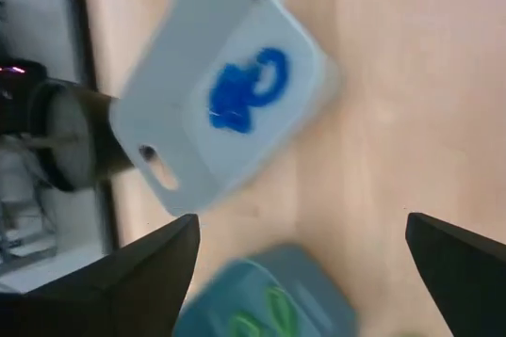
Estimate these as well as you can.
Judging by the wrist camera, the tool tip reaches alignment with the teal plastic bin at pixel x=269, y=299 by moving down.
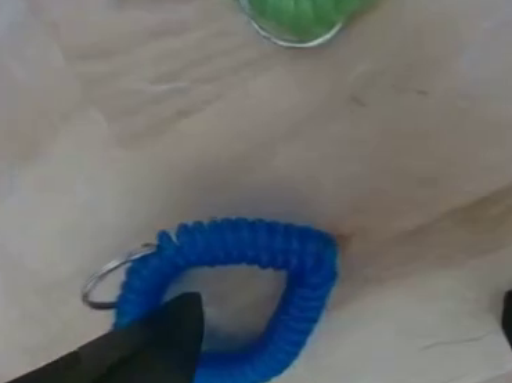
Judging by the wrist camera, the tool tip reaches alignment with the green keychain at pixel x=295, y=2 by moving up.
